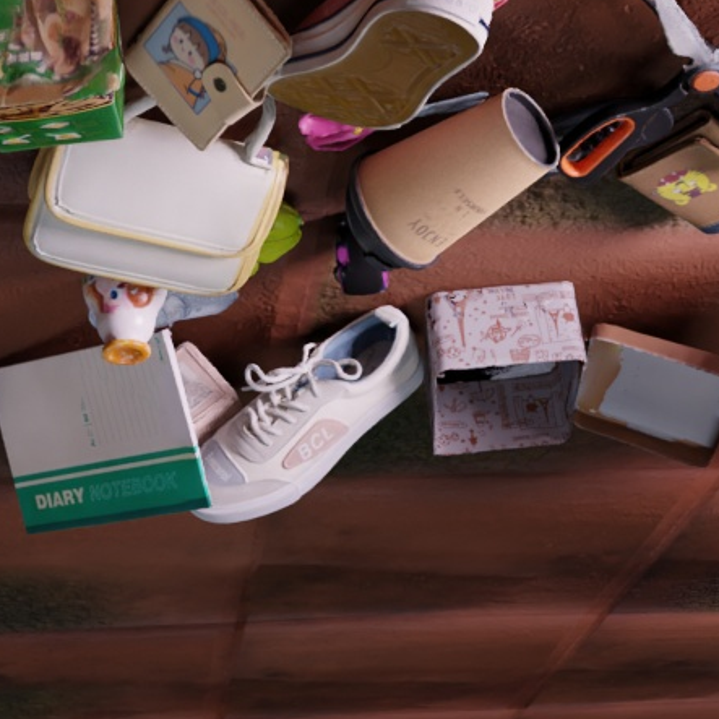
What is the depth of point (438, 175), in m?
0.972
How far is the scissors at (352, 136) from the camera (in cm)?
102.5
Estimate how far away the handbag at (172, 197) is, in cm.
100.8
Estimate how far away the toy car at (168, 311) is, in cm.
119.0
